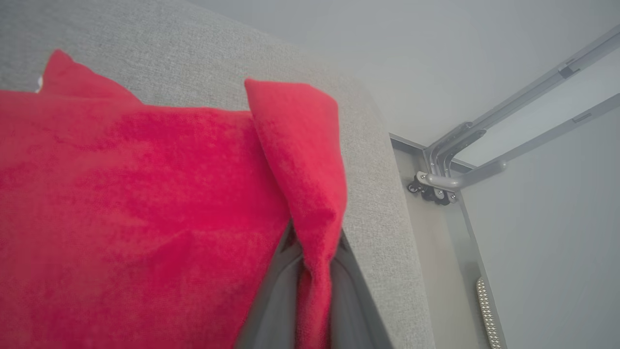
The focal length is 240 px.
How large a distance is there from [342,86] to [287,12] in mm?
332

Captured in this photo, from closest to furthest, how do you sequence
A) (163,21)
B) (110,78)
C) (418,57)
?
(110,78) → (163,21) → (418,57)

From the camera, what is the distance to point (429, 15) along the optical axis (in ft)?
1.644

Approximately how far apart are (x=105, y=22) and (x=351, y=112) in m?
0.241

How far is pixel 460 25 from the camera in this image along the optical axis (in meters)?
0.506

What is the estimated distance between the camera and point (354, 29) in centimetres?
53.7

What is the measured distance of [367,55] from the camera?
0.593 meters

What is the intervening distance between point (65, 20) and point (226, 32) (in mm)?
129

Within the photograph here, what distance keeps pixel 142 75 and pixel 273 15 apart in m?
0.445

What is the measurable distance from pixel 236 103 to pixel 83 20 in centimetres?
13.0

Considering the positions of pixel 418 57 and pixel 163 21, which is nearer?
pixel 163 21

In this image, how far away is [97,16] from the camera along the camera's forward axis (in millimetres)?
182

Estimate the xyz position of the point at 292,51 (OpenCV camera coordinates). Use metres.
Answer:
(-0.020, -0.147, 0.287)

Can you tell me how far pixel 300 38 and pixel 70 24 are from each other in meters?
0.476

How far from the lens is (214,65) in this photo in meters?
0.214

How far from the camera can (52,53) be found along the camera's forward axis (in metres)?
0.149

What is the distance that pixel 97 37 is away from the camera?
0.172m

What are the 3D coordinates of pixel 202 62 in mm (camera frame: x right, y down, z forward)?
(-93, -98, 209)

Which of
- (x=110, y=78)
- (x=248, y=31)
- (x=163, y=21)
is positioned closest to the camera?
(x=110, y=78)

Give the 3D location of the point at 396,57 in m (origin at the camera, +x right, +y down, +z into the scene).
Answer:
(0.217, -0.289, 0.591)

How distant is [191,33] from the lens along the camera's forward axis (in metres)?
0.223

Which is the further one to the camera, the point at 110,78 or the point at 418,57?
the point at 418,57

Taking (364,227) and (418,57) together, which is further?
(418,57)
